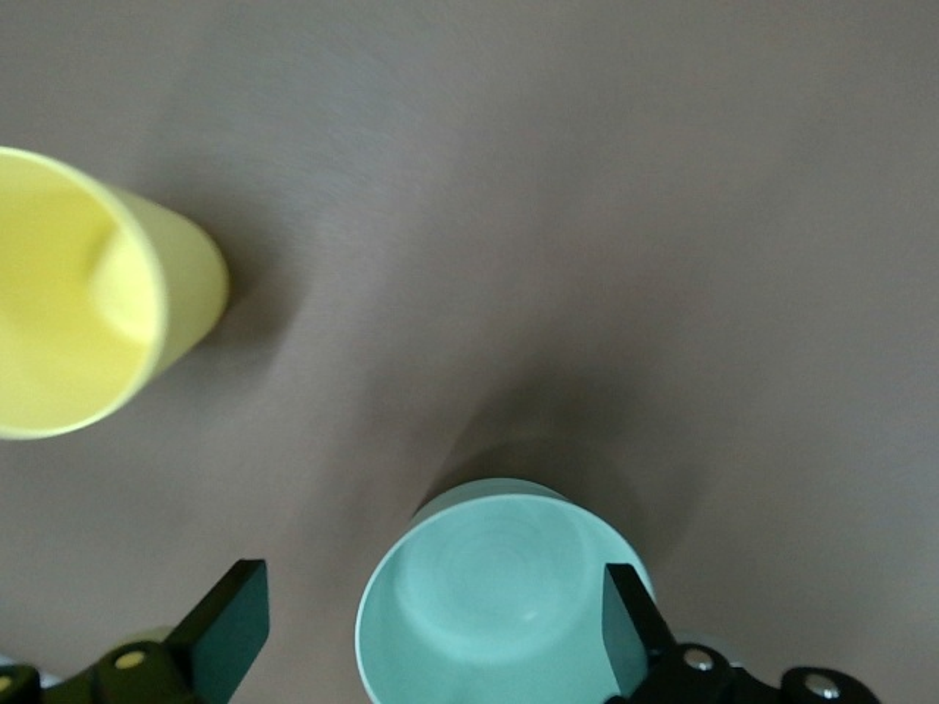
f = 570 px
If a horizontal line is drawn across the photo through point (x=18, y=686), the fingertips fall above it.
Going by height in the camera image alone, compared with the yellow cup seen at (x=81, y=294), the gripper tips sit lower.
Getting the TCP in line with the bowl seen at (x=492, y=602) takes 18 millimeters right and 52 millimeters down.
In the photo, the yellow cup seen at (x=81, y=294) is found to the left of the gripper.
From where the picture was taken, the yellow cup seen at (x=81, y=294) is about 202 millimeters away.
